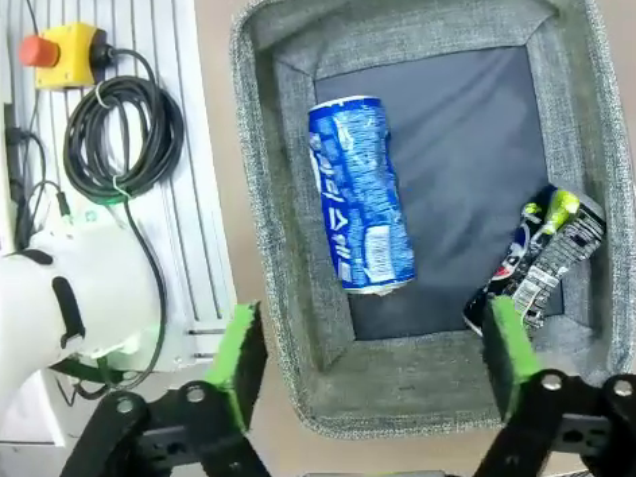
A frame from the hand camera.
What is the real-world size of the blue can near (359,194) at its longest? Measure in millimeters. 132 mm
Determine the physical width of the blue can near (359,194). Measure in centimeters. 5.3 cm
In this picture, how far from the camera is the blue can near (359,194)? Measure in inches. 12.3 in
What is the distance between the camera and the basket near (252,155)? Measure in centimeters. 28.8 cm
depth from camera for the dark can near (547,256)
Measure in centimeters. 29.2 cm
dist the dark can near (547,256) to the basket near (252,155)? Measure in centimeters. 19.5 cm
